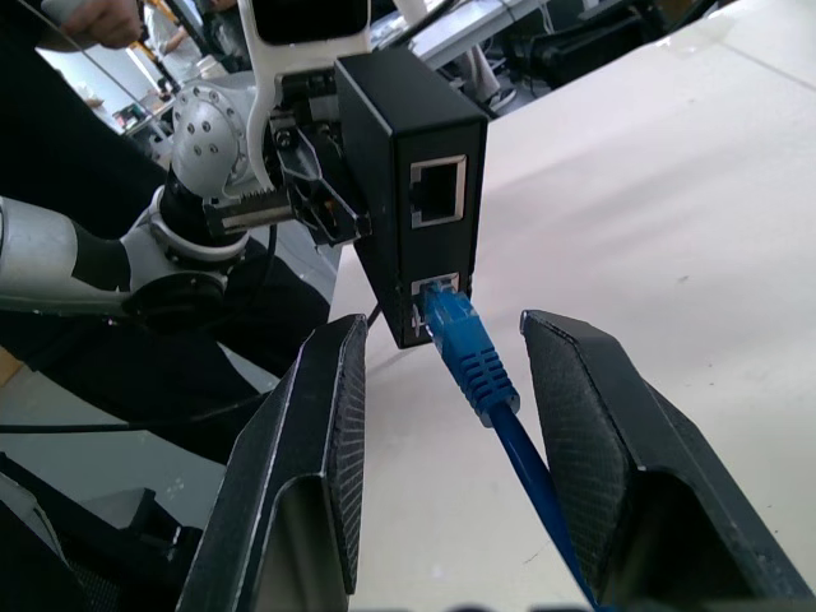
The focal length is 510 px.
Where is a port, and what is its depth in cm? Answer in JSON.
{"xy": [437, 179], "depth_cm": 10.4}
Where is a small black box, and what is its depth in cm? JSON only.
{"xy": [415, 137], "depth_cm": 9.7}
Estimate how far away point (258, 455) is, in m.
0.063
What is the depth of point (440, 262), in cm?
11.6
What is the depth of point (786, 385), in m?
0.198
